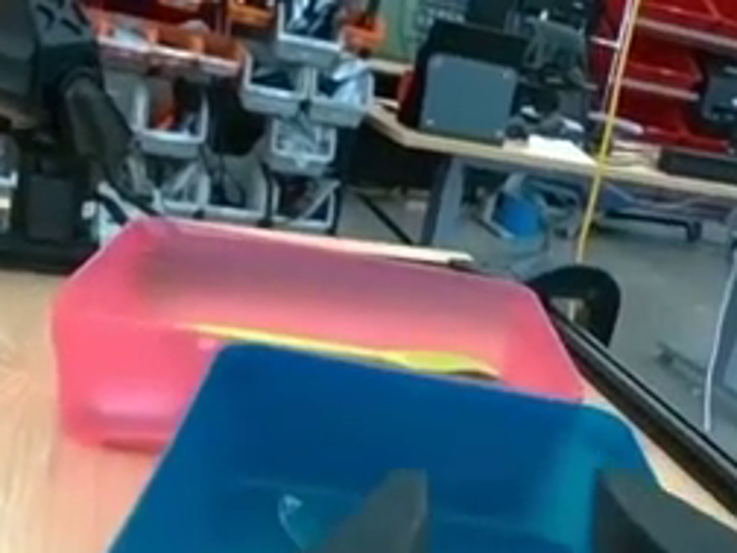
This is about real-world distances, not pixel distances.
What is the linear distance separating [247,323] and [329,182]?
1730 mm

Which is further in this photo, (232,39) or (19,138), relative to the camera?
(232,39)

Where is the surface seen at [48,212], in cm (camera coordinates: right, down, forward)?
(-21.6, -4.2, 65.9)

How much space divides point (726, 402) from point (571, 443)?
9.219 ft

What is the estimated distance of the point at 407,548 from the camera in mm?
81

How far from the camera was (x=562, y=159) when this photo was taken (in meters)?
2.344

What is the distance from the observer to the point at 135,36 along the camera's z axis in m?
2.173

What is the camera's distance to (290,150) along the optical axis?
224.1cm

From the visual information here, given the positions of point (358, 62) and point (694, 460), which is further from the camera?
point (358, 62)

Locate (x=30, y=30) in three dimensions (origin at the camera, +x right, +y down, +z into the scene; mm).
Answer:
(-205, -148, 599)

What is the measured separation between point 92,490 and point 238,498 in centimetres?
6.3

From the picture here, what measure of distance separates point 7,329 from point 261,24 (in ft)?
5.678

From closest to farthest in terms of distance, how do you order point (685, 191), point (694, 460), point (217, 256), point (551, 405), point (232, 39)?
point (551, 405), point (694, 460), point (217, 256), point (232, 39), point (685, 191)

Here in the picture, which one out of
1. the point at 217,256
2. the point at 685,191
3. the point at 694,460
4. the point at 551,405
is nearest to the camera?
the point at 551,405

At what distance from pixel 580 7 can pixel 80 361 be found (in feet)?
15.727

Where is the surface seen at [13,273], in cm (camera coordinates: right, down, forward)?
(-23.4, -0.1, 64.1)

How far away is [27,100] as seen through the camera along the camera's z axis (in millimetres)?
614

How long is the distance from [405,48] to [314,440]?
2.015 m

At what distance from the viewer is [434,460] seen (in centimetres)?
43.8

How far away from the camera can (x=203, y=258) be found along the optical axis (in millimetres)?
615

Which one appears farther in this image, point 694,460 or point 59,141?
point 59,141

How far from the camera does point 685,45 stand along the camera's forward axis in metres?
4.639

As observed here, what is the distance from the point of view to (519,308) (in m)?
0.596
